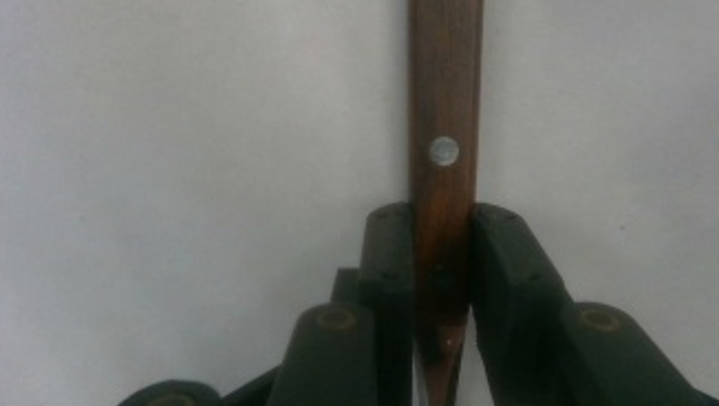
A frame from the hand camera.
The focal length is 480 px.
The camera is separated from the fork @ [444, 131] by 8.2 centimetres.
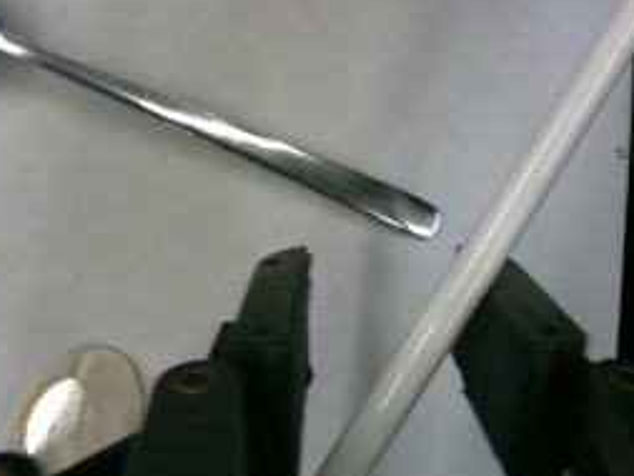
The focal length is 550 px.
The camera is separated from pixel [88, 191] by 15.9 centimetres.
